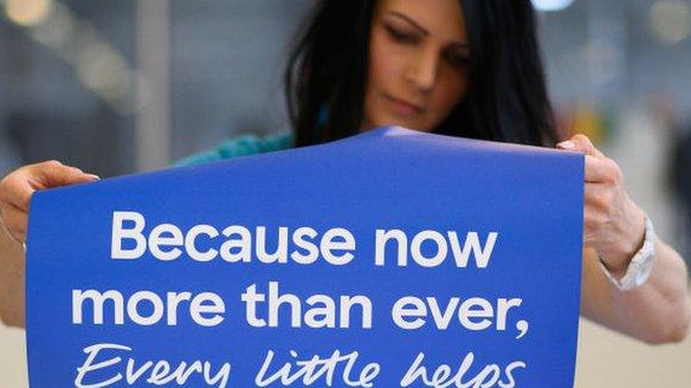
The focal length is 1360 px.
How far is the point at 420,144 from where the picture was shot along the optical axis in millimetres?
1290

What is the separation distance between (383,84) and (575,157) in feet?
1.27

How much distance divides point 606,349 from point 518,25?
3215 millimetres

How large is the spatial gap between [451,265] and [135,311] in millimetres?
301

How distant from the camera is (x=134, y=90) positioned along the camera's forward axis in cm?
470

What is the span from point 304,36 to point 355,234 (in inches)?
19.8

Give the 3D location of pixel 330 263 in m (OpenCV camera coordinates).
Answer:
(-0.01, 0.06, 1.27)

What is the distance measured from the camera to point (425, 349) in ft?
4.22

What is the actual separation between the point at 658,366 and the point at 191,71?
1896mm

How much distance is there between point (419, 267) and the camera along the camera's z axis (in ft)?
4.18

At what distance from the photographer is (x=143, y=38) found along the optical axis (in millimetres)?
4684

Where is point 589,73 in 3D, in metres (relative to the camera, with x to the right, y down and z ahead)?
(0.86, -0.42, 4.78)

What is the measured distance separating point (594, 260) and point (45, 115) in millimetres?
3536

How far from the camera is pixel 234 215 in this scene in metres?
1.28

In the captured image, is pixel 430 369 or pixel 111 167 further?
pixel 111 167

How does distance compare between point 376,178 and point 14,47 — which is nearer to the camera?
point 376,178

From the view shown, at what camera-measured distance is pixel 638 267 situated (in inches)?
53.8

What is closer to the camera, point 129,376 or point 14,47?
point 129,376

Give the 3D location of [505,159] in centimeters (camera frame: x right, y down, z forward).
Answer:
(15, -3, 128)

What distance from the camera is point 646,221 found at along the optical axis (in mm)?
1365

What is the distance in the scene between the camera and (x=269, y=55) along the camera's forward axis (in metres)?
4.80
